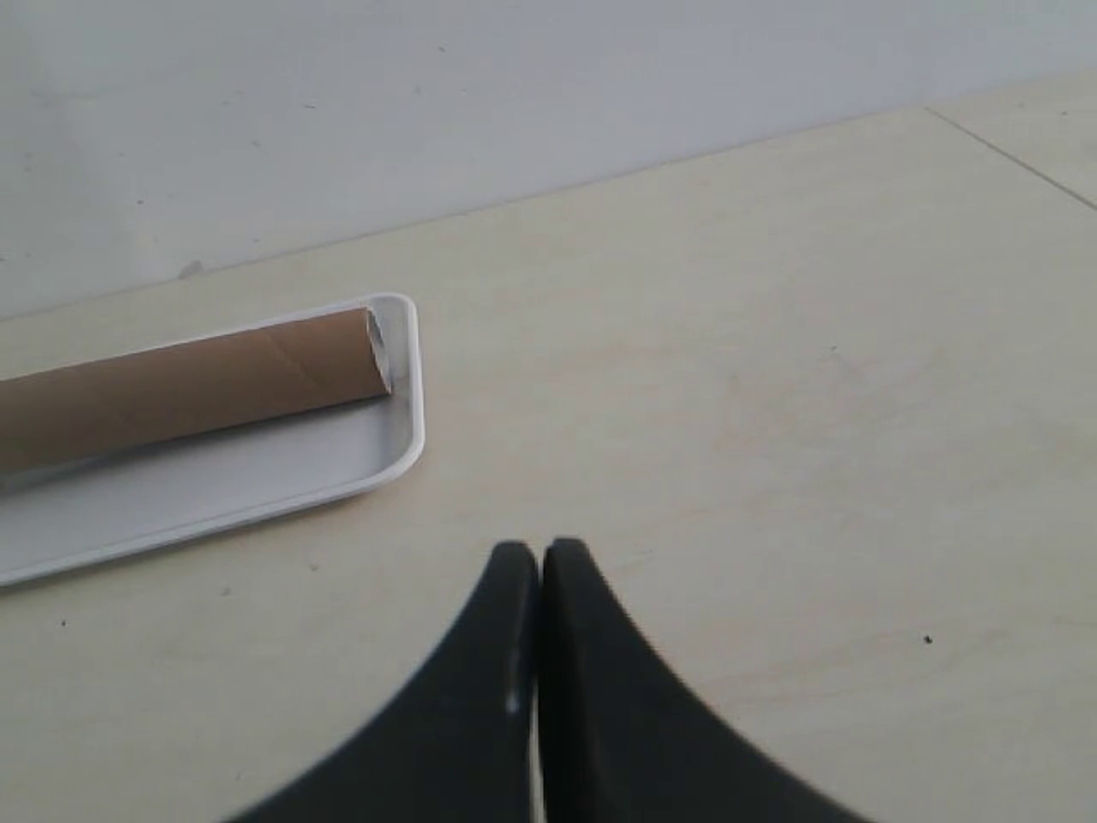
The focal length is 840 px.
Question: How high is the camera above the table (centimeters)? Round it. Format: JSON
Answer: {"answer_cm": 27}

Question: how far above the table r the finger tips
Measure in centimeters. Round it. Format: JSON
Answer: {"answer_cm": 18}

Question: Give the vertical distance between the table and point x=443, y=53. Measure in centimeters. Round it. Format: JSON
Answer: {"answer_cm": 13}

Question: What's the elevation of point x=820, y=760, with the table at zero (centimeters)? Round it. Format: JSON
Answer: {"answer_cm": 0}

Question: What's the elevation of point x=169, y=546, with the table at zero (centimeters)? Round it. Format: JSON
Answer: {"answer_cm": 0}

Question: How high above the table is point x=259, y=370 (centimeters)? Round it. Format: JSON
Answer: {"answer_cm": 5}

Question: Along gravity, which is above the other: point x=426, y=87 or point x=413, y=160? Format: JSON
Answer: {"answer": "point x=426, y=87"}

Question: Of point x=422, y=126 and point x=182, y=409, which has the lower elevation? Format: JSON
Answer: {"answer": "point x=182, y=409"}

